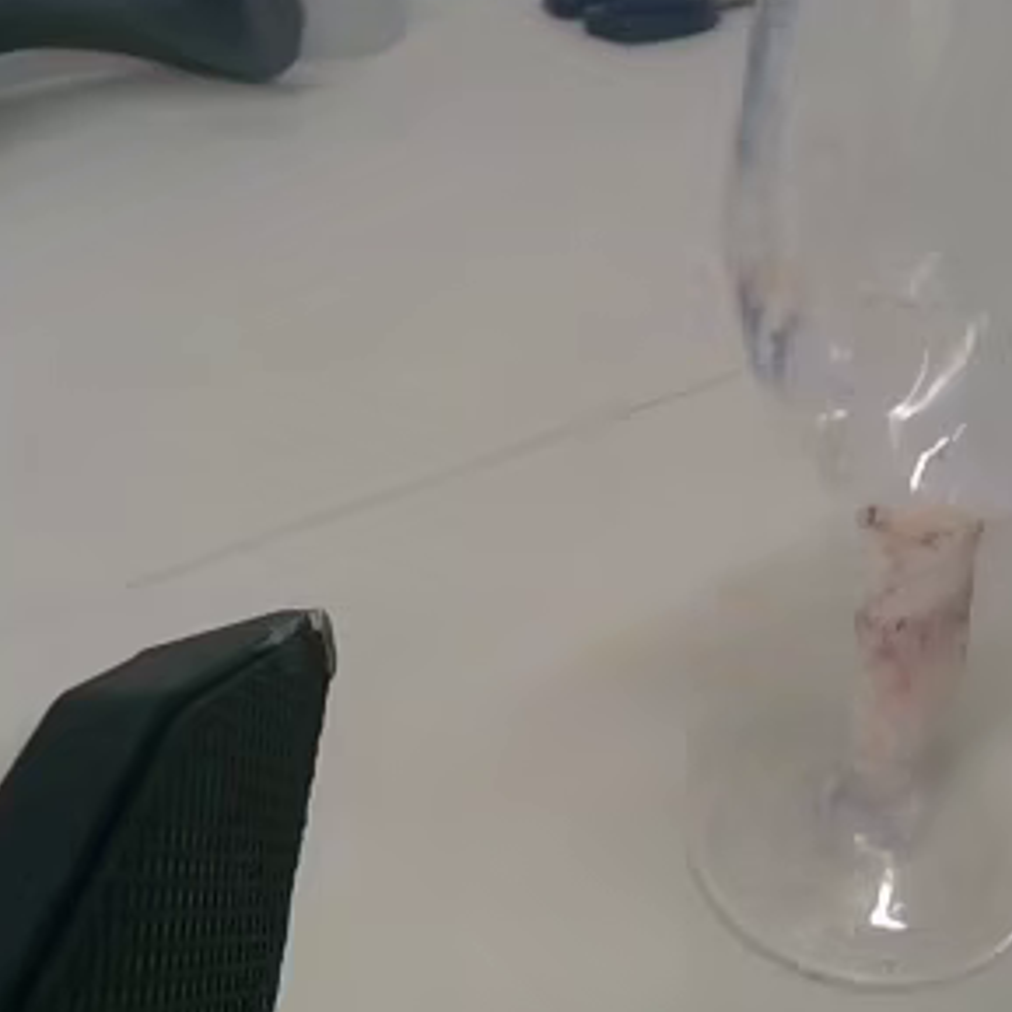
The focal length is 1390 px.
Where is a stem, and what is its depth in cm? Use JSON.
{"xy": [915, 604], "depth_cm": 22.7}
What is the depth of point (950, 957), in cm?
24.1
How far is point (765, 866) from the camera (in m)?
0.255
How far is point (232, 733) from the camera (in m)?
0.082
